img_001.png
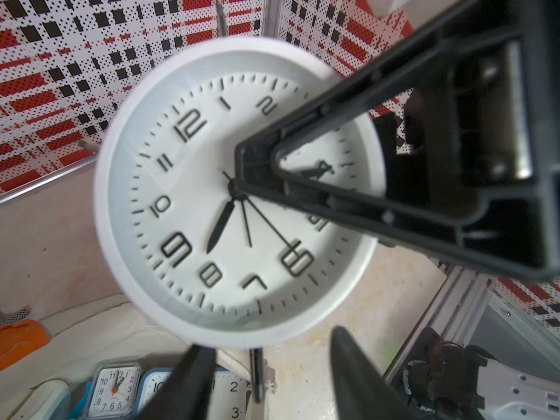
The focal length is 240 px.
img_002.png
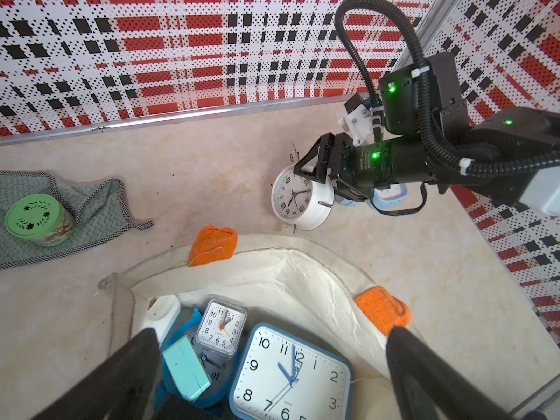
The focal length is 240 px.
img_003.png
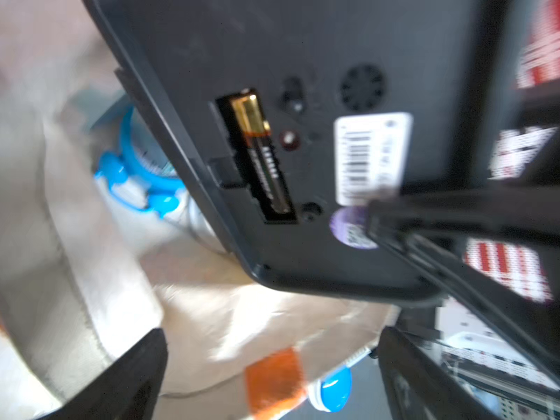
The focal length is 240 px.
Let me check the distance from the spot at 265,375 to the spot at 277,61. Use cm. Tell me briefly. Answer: They're about 17.3 centimeters apart.
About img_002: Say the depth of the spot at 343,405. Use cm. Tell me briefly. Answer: 30.1 centimeters.
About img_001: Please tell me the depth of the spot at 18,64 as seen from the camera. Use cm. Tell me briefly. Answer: Looks like 38.5 centimeters.
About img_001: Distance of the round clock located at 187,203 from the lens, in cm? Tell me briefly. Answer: It's roughly 9.2 centimeters from the lens.
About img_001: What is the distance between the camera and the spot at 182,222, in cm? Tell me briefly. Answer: About 9.1 centimeters.
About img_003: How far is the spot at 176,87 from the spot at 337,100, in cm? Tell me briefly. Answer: Roughly 6.1 centimeters.
